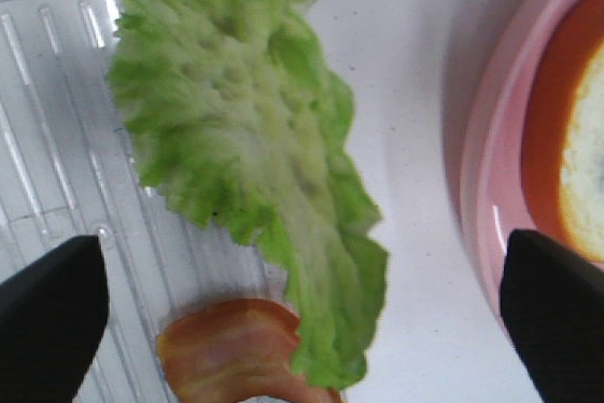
Tell me which is closer to the gripper's fingertips, the pink plate at (490, 208) or the lettuce at (247, 175). Format: JSON
Answer: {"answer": "lettuce"}
In camera terms, the target is the lettuce at (247, 175): what left/right, up/down and forward/back move should the bacon at (236, 364) make to get there? Give it in inches. Count right and up and forward as positive. Format: JSON
Answer: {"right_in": 0.3, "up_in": 2.9, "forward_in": -1.5}
